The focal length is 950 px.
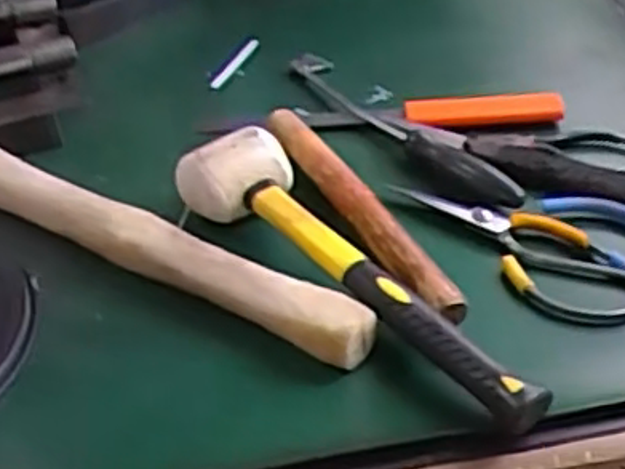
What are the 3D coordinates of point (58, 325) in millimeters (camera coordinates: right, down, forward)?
(-148, 54, 575)

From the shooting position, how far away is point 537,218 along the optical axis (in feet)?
2.057

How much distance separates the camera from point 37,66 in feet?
2.449

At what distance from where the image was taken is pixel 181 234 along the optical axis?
23.18 inches

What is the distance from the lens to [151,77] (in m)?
0.828

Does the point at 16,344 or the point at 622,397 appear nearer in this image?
the point at 622,397

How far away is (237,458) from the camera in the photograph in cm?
49.3

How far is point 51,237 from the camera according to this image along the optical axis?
2.092ft

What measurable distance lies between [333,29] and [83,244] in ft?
1.482

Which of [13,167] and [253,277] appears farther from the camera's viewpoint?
[13,167]

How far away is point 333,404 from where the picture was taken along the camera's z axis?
517mm

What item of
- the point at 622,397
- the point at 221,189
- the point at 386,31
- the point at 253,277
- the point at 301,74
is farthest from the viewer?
the point at 386,31

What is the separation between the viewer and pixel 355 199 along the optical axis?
634 mm

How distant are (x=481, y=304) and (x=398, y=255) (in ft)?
0.209

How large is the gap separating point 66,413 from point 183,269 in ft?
0.351

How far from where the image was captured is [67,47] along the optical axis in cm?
74.4

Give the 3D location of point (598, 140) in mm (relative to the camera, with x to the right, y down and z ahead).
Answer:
(217, -72, 703)

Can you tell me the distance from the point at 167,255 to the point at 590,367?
261 mm

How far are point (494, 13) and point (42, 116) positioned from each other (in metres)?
0.435

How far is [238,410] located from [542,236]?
23.5 cm

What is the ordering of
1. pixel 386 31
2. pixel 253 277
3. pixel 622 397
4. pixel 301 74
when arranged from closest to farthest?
pixel 622 397 < pixel 253 277 < pixel 301 74 < pixel 386 31

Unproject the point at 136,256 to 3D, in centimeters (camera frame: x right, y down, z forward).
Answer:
(-10.7, 1.4, 59.6)

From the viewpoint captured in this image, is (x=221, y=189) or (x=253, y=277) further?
(x=221, y=189)
